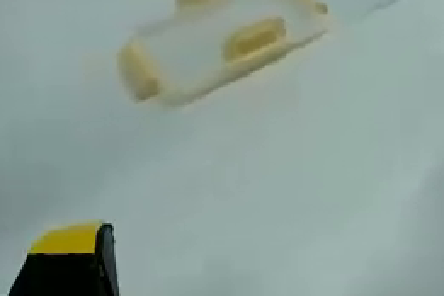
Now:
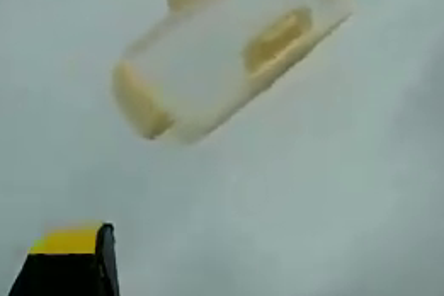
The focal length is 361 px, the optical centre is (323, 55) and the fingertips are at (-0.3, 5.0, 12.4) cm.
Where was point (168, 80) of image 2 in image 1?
[164, 60]
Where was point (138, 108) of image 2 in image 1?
[134, 77]
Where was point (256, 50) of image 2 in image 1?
[233, 45]
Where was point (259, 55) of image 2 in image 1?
[236, 49]
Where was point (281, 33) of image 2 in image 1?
[257, 35]
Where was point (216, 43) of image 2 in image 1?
[208, 36]
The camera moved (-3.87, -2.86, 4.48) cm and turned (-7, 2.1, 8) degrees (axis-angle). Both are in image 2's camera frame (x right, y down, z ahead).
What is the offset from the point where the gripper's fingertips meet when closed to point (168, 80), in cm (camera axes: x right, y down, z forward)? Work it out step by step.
In image 1: (164, 60)
Lens distortion: significant, but it mostly cancels in the depth
Corrected for the turn = (164, 60) rotated by (7, -2.1, -8) degrees = (147, 39)
Disparity in y = 39 - 80 = -41 px
Pixels from centre = 39 - 55 = -16 px
Depth = (focal length · move down - pixels from centre · move ahead) / disparity = (361 · (-2.86) - (-16) · 4.48) / (-41) = (-1032.46 - (-71.68)) / (-41) = -960.78 / (-41) = 23.4 cm
Right of the camera ≈ -10.7 cm
Down from the camera ≈ 1.8 cm
From the fingertips = (right, down, depth) - fingertips = (-10.7, 1.8, 23.4) - (-0.3, 5.0, 12.4) = (-10.4, -3.2, 11.0) cm
Between the fingers? no
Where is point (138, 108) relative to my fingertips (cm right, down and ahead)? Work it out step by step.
In image 1: (134, 77)
Lens distortion: significant, but it mostly cancels in the depth
Corrected for the turn = (134, 77) rotated by (7, -2.1, -8) degrees = (120, 60)
Disparity in y = 60 - 108 = -48 px
Pixels from centre = 60 - 55 = 5 px
Depth = (focal length · move down - pixels from centre · move ahead) / disparity = (361 · (-2.86) - 5 · 4.48) / (-48) = (-1032.46 - 22.4) / (-48) = -1054.86 / (-48) = 22.0 cm
Right of the camera ≈ -12.6 cm
Down from the camera ≈ 3.5 cm
From the fingertips = (right, down, depth) - fingertips = (-12.6, 3.5, 22.0) - (-0.3, 5.0, 12.4) = (-12.3, -1.5, 9.6) cm
Between the fingers? no
